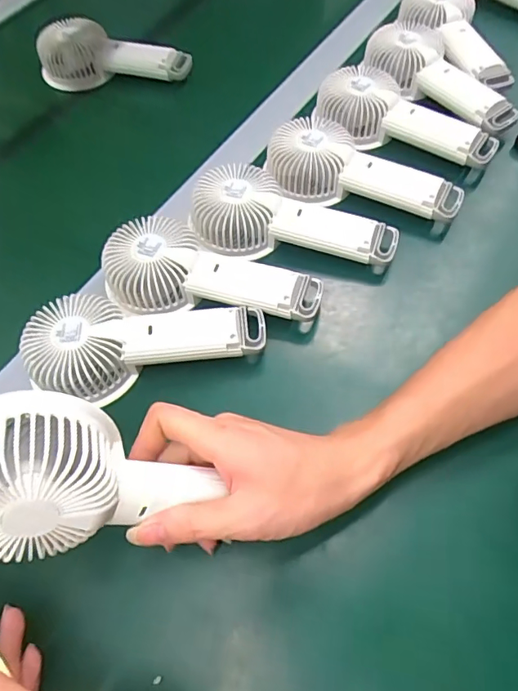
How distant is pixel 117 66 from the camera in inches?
21.95

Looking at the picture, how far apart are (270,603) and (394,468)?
11.5 centimetres

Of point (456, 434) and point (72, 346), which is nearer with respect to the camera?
point (456, 434)

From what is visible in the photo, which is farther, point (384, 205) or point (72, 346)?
point (384, 205)

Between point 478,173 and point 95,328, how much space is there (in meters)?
0.38

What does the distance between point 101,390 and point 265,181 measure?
224mm

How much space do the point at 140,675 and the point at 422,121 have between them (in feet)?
1.62

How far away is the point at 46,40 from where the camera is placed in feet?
1.80

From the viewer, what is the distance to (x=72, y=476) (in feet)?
0.76

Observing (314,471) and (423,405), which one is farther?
(423,405)

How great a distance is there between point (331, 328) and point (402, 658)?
226 millimetres

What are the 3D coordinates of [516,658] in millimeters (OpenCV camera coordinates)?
(144, 176, 278)

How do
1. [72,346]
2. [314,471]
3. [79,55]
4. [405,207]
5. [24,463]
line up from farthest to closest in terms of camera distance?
[79,55]
[405,207]
[72,346]
[314,471]
[24,463]

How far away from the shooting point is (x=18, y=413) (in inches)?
9.12

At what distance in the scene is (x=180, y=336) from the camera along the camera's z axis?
36.5cm

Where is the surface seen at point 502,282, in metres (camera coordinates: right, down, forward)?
(0.209, -0.054, 0.425)

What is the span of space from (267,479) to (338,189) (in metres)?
0.29

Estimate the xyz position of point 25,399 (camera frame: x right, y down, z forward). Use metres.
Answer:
(-0.110, 0.026, 0.234)

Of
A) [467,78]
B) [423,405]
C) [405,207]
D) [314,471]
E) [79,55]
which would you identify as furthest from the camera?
[79,55]

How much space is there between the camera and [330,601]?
30.6 cm

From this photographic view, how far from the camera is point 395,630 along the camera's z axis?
0.29m

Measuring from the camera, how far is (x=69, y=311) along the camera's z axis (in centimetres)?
36.6

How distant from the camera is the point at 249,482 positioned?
270mm
